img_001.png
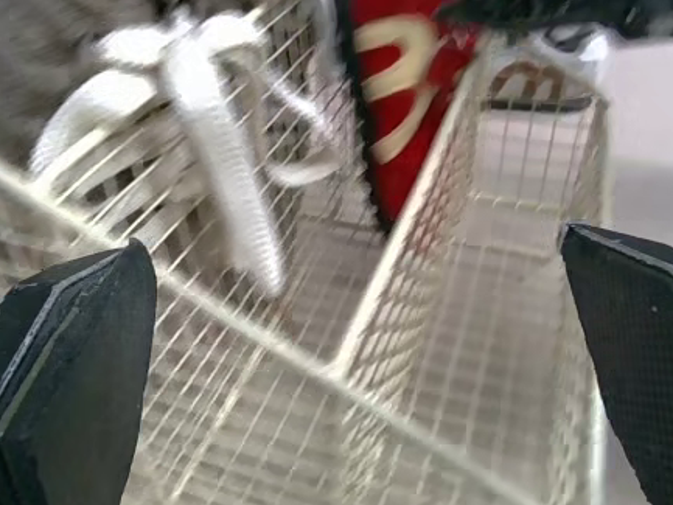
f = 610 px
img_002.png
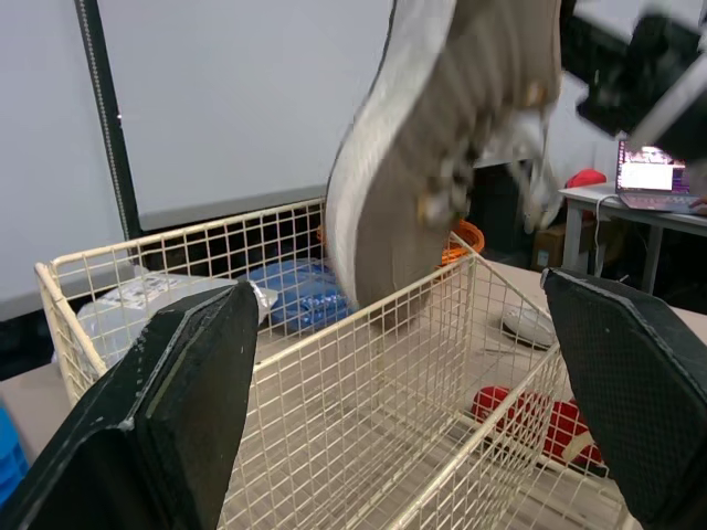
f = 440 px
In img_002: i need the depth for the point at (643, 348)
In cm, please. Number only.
6.5
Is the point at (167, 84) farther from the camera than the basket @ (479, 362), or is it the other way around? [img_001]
basket @ (479, 362)
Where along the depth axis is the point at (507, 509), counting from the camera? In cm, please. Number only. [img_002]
31.8
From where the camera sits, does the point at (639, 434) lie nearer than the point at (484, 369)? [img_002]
Yep.
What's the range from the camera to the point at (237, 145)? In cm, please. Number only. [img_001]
16.5
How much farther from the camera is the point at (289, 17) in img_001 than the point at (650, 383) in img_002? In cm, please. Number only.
17.6
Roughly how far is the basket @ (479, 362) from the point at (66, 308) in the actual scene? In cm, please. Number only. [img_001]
27.7
